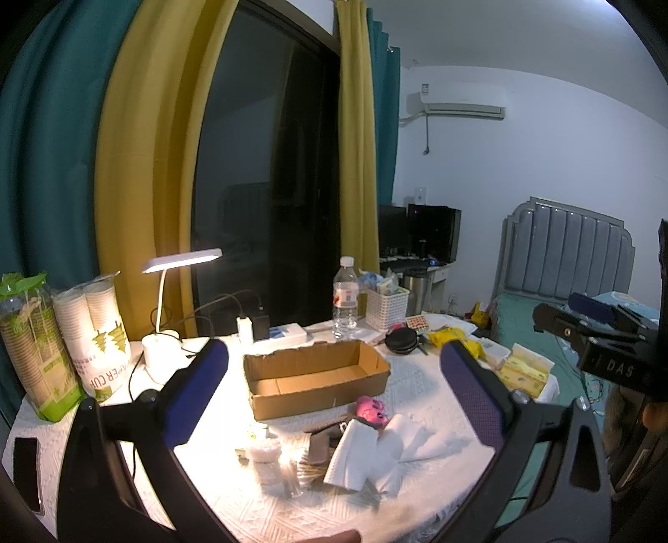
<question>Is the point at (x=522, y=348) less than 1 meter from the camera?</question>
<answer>yes</answer>
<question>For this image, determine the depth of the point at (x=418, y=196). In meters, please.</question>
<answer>2.20 meters</answer>
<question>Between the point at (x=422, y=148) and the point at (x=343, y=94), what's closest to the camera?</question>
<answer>the point at (x=343, y=94)</answer>
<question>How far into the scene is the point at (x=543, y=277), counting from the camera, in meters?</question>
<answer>1.69 meters</answer>
